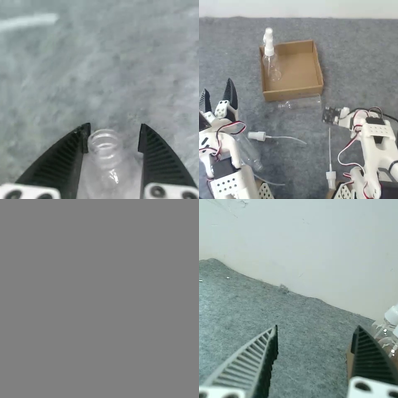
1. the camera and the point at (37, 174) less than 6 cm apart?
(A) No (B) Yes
A
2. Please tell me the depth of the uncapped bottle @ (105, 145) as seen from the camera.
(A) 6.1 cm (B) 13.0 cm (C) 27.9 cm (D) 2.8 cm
B
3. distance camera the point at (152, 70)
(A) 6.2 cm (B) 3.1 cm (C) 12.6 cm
C
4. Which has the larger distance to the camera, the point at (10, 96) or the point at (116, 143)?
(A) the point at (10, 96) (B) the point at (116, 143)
B
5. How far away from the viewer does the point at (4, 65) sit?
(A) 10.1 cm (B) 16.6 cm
A
